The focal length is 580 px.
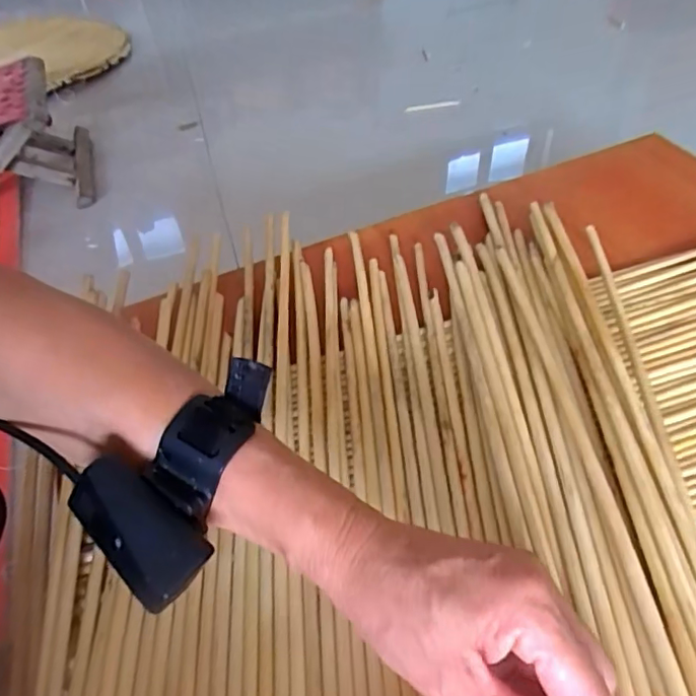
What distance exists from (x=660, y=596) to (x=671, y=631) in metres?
0.017

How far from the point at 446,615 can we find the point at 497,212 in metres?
0.422

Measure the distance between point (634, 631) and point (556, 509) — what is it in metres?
0.076

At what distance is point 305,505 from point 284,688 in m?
0.117

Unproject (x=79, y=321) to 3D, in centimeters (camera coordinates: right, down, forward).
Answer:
(-13.9, -1.4, 29.7)

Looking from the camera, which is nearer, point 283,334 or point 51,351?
point 51,351

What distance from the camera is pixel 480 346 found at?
0.432 m

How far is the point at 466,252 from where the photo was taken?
511 millimetres

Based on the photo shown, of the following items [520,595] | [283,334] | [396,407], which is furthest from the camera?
[283,334]

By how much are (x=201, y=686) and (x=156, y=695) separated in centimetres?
2.3

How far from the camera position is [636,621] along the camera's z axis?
30.7cm

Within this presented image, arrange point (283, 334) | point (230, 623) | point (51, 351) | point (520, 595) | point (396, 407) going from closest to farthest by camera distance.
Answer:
point (520, 595) < point (51, 351) < point (230, 623) < point (396, 407) < point (283, 334)

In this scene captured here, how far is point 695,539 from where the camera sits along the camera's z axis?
12.70 inches

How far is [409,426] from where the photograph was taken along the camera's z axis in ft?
1.377

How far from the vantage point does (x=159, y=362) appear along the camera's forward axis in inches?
11.97

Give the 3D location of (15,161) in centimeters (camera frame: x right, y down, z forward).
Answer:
(-57.3, -32.0, 97.9)

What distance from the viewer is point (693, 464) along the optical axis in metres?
0.396

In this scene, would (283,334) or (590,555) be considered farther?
(283,334)

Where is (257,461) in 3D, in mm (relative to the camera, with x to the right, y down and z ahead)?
(-44, 55, 280)

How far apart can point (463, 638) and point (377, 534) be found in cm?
5.5

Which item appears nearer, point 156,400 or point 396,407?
point 156,400

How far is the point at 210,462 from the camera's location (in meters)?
0.278

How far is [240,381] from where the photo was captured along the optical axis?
298 mm
